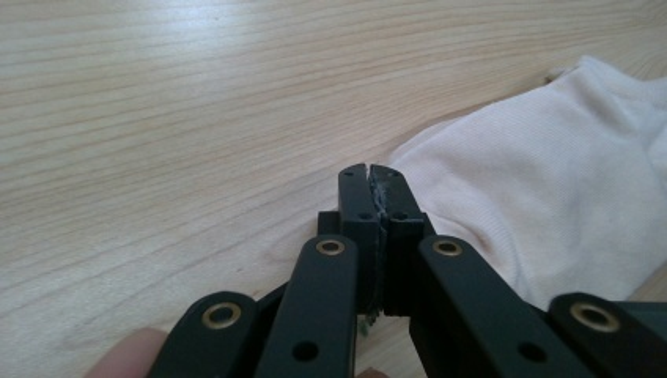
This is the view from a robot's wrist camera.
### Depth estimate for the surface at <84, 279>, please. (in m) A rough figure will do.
The surface at <84, 279> sits about 0.09 m away.

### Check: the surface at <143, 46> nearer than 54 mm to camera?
no

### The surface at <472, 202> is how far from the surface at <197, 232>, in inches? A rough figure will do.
They're about 3 in apart.

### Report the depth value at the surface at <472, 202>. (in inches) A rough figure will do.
Approximately 4 in.

